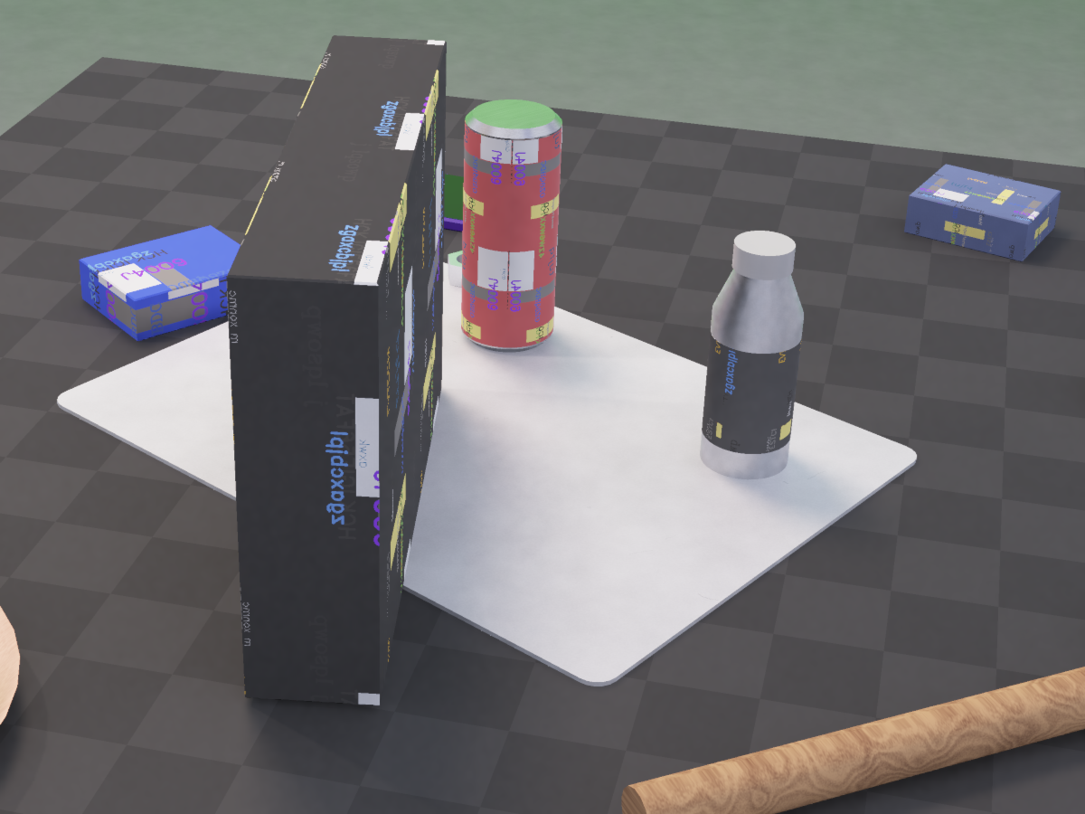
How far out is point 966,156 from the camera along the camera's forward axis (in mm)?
1418

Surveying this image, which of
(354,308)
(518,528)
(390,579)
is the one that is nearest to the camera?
(354,308)

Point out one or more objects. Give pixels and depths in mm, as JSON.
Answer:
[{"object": "box", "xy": [338, 370], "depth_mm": 757}]

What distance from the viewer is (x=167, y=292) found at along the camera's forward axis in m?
1.12

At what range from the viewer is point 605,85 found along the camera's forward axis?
3.55 metres

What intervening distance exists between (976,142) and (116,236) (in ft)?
7.79

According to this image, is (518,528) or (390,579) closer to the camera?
(390,579)

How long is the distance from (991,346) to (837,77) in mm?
2559

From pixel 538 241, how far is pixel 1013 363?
0.28 meters

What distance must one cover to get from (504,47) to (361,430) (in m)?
3.02

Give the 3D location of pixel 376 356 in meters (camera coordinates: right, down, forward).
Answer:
(-0.063, -0.019, 0.754)

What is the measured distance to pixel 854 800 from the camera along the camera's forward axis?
796 mm

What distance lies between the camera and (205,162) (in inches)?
53.42

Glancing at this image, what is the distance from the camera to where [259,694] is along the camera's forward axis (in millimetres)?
834

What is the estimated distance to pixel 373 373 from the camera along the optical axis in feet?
2.48

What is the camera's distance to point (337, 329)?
2.457 feet

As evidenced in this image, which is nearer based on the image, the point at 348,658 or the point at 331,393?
the point at 331,393

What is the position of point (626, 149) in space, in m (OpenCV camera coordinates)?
(0.059, -0.182, 1.406)
